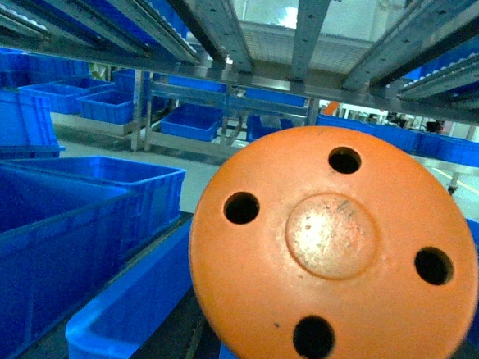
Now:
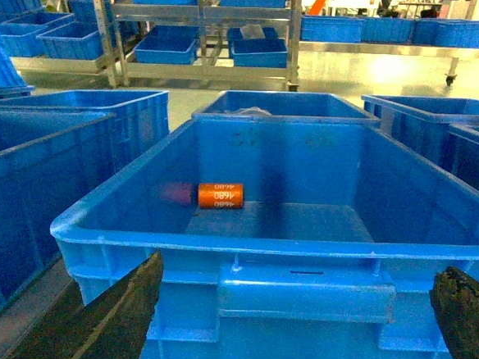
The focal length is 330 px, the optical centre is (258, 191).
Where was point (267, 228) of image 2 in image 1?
hidden
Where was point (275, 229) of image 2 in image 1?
hidden
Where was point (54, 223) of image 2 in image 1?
[70, 324]
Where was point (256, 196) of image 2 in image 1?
hidden
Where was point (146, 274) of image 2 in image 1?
on the gripper
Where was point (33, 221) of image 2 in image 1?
[35, 293]
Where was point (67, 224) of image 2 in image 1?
[81, 327]
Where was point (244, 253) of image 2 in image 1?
out of view
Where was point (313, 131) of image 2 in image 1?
hidden
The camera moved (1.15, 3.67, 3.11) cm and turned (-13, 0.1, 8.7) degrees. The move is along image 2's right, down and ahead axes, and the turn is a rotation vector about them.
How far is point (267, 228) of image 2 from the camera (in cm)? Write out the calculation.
In image 1: hidden, so can't triangulate
Depth ~ 54.8 cm
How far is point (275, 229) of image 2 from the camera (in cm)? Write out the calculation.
In image 1: hidden, so can't triangulate
Depth ~ 54.6 cm
